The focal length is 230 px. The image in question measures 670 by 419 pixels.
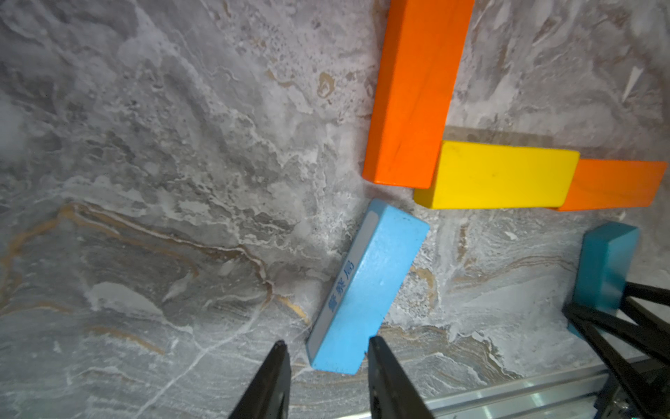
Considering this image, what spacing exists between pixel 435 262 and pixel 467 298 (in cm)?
4.2

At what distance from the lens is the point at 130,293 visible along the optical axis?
0.322ft

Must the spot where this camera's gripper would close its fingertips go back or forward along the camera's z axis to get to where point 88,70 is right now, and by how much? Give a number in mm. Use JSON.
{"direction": "back", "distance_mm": 20}

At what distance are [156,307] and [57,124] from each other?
72 mm

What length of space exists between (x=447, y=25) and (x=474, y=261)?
0.121 meters

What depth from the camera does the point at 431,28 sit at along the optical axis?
0.087 metres

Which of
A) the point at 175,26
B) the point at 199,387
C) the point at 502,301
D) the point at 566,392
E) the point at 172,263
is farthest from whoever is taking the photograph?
the point at 566,392

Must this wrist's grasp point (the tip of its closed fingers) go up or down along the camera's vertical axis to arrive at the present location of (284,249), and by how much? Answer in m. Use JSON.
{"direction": "up", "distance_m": 0.035}

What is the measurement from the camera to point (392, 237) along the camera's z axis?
10.9 centimetres

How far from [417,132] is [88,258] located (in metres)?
0.138

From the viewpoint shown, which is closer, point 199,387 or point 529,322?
point 199,387

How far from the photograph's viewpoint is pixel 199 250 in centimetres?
10.1

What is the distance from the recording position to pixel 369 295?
115 millimetres

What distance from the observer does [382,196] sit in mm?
118

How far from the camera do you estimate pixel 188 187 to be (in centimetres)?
9.3

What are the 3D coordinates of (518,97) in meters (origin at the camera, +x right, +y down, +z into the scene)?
(0.100, -0.058, 0.123)

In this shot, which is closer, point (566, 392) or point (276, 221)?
point (276, 221)

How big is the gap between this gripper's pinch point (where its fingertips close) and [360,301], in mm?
27

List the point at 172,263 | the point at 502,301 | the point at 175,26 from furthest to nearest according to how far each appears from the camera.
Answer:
the point at 502,301, the point at 172,263, the point at 175,26

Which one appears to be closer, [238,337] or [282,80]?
[282,80]

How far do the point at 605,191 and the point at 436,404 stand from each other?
0.582 feet

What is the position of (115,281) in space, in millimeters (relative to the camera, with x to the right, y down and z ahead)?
(-87, 25, 95)

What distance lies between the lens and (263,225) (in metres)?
0.105

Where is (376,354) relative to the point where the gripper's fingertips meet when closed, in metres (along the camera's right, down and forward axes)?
(0.016, -0.006, -0.015)

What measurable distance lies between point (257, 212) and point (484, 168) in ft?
0.352

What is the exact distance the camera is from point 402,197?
4.76 inches

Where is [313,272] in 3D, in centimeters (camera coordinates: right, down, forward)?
(-0.8, 2.8, 11.9)
